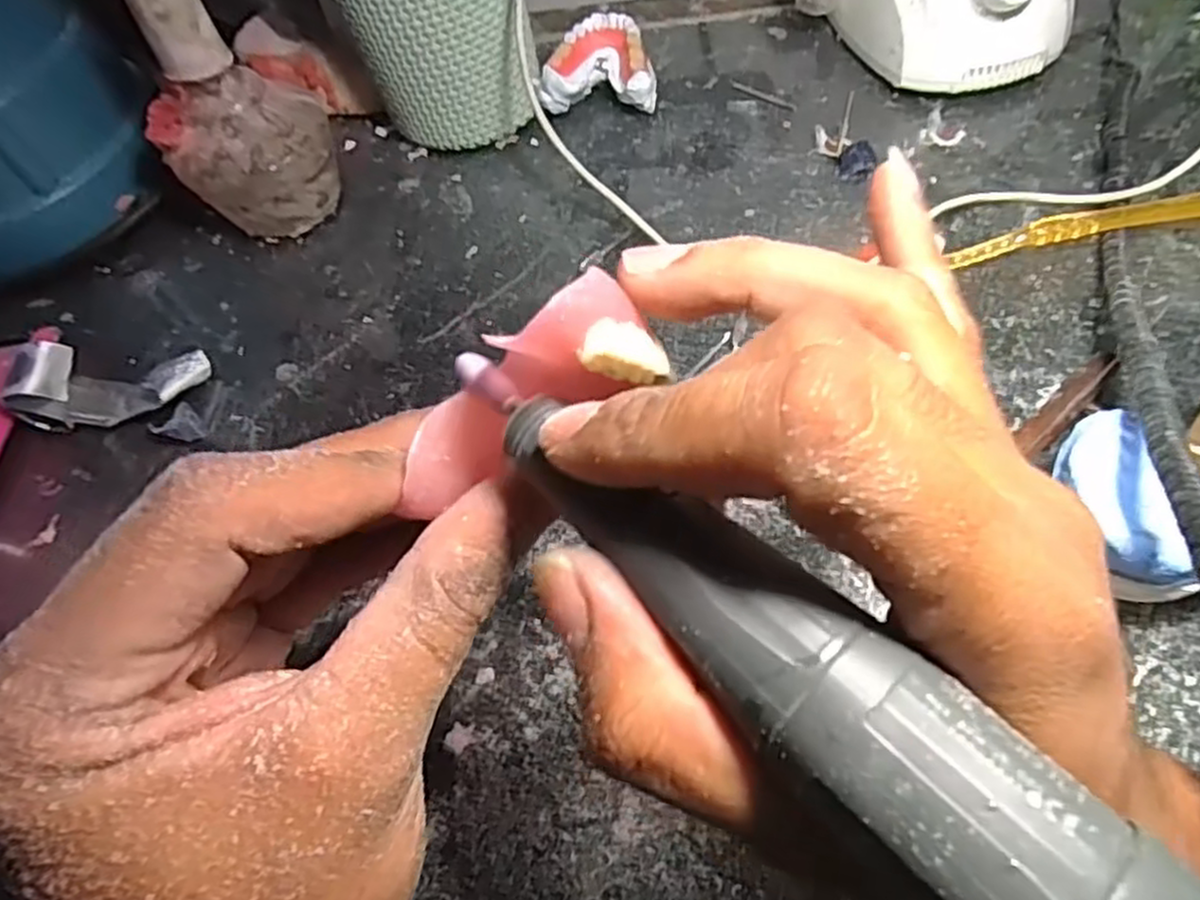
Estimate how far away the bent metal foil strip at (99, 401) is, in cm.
33.2
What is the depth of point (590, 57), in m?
0.410
